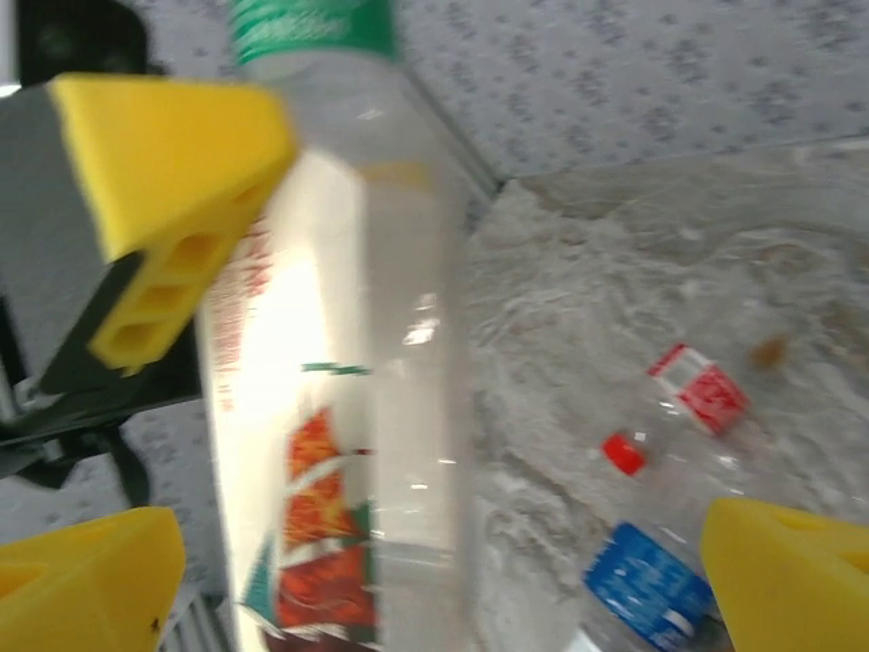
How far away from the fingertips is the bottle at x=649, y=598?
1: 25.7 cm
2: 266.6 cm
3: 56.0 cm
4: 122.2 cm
1
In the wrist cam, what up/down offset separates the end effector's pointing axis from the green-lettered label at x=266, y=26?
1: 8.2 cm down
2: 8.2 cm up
2
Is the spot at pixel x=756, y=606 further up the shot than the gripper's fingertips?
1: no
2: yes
1
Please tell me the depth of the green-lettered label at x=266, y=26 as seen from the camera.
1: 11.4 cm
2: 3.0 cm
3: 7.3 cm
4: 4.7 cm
1
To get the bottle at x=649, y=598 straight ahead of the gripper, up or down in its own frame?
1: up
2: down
2
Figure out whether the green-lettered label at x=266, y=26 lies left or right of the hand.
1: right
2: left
2
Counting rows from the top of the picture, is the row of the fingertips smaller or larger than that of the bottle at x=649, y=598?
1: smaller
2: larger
1
